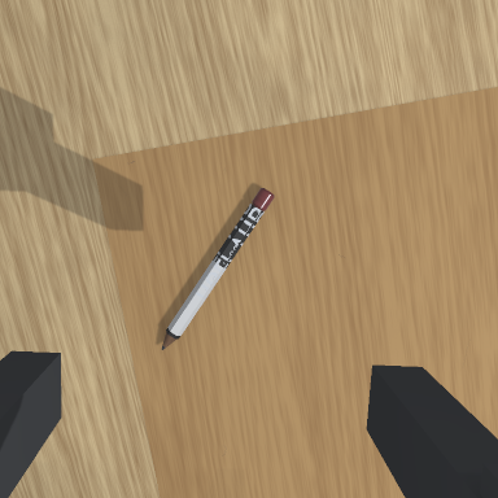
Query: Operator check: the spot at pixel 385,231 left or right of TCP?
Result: Right, judging by the image.
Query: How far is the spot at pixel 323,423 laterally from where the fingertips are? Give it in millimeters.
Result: Should be 57 mm right.
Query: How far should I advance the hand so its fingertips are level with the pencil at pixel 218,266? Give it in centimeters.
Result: 10.6 cm.
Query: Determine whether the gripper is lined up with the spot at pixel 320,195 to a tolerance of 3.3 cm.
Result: no
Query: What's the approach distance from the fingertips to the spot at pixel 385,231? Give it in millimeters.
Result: 112 mm along the approach axis.
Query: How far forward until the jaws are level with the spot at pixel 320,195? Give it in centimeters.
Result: Around 11.3 cm forward.
